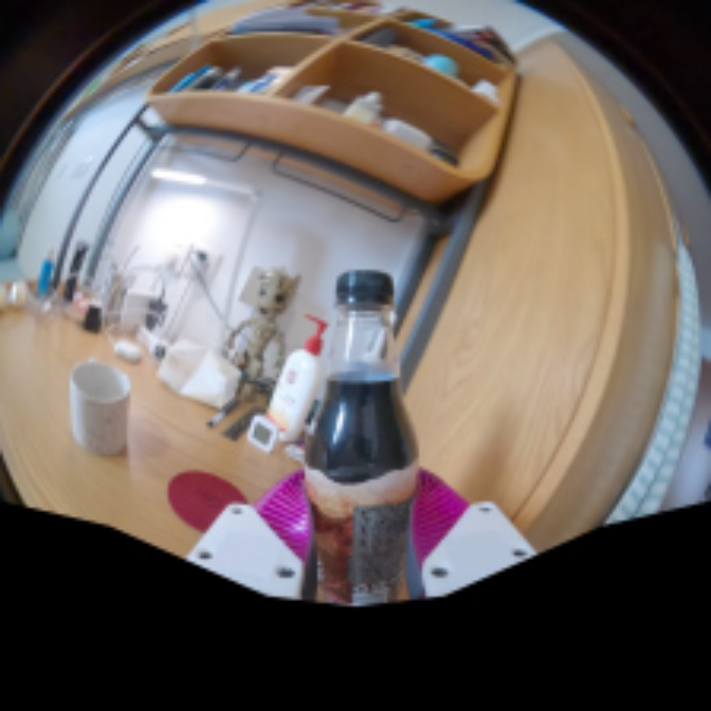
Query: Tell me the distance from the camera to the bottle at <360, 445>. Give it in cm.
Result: 9.9 cm.
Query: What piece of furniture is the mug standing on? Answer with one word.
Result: Desk
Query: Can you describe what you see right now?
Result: A gripper is at a bottle of dark liquid above a wooden desk that holds a mug, a pump bottle, a small figure and some cables, with a shelf unit above.
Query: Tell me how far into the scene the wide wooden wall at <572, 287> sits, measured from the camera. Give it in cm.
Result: 20.4 cm.
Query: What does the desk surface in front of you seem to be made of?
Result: Light-coloured wood
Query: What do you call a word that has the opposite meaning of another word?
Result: An antonym
